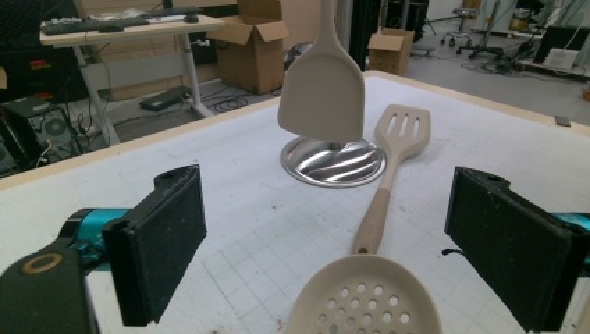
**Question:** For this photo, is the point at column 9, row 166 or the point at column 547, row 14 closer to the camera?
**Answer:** The point at column 9, row 166

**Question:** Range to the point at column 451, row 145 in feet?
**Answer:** 1.5ft

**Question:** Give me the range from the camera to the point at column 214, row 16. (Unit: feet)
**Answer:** 8.0ft

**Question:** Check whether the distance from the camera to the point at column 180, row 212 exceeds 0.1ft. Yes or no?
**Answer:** Yes

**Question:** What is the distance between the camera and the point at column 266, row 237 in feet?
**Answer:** 1.0ft

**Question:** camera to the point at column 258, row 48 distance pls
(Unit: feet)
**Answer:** 7.3ft

